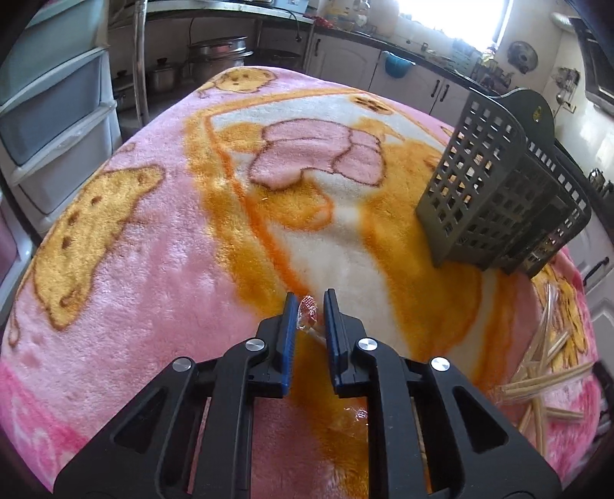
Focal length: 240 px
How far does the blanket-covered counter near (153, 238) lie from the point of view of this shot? ~5.2 in
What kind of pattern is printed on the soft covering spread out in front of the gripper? Cartoon bear-like figures
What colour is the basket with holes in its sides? The basket is dark grey.
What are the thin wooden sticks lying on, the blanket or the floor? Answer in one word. Blanket
